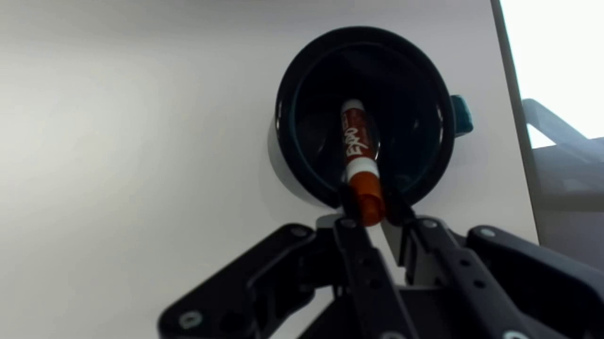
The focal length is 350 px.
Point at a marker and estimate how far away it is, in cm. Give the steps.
Position in the image: (357, 136)
Edge pixels: (346, 165), (374, 160)
Span in pixels = √((374 - 346)² + (165 - 160)²) = 28 px
Real span ≈ 1.5 cm
Depth = focal length × real span / span in pixels = 350 × 1.5 / 28 = 18.8 cm
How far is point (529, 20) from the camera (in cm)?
36.0
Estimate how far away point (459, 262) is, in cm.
9.7
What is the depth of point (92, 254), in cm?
23.6
